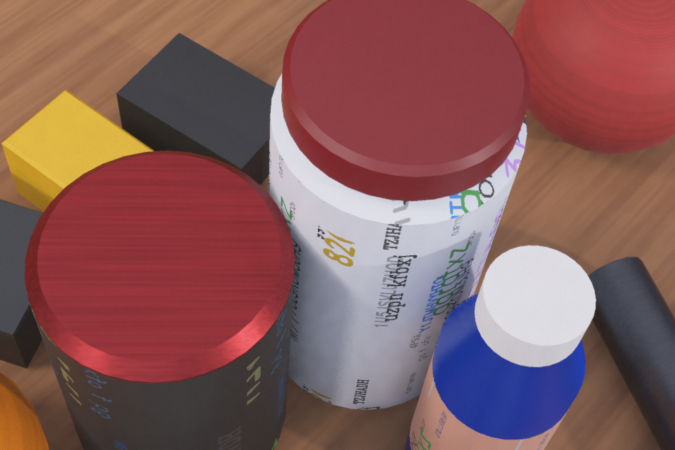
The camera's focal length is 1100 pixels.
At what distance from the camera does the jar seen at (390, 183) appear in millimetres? Approximately 277 millimeters.
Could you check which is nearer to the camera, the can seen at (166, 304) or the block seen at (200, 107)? That's the can.
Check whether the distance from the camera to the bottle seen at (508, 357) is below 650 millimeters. yes
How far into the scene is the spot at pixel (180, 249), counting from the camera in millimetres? It's about 302 millimeters away.
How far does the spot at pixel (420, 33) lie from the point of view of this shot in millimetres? Somewhere near 297 millimeters.
